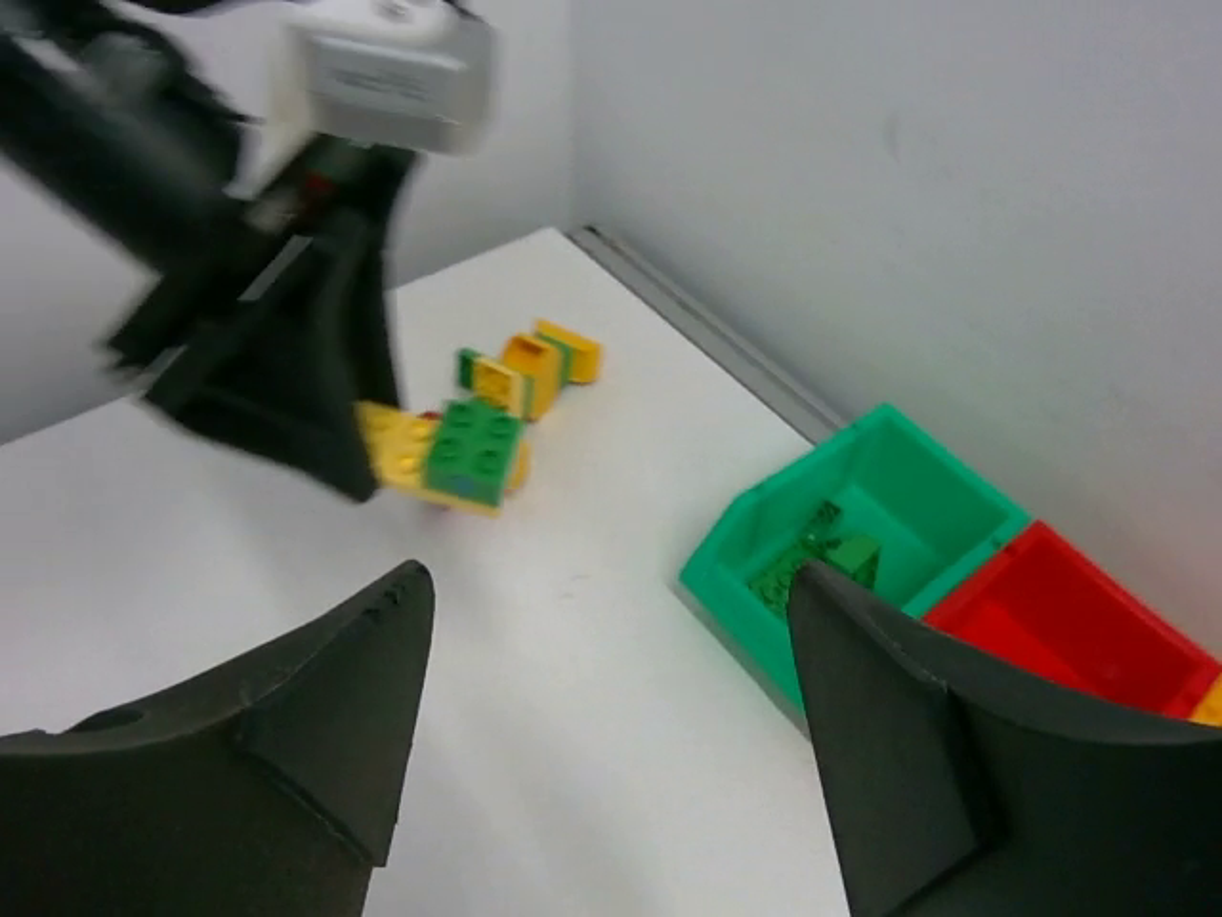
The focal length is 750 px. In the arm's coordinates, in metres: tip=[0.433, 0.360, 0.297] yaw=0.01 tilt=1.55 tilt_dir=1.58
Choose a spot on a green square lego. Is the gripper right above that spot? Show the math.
Green square lego: pixel (472, 453)
Going straight down, the gripper lands at: (590, 902)
Gap right in the image ≈ -0.049 m
Gap up in the image ≈ 0.111 m
Image right, in the arm's axes = (cos(yaw), sin(yaw)) = (cos(0.01), sin(0.01)) = (1.000, 0.010)
Image up, in the arm's axes = (-sin(yaw), cos(yaw)) = (-0.010, 1.000)
Move = gap right · image right + gap up · image up = -0.049 · (1.000, 0.010) + 0.111 · (-0.010, 1.000) = (-0.050, 0.111) m
Target = tip + move = (0.433, 0.360) + (-0.050, 0.111) = (0.383, 0.471) m
Distance to move = √((-0.050)² + 0.111²) = 0.122 m
Lined up (within 0.02 m)? 0.122 ≥ 0.02, so no
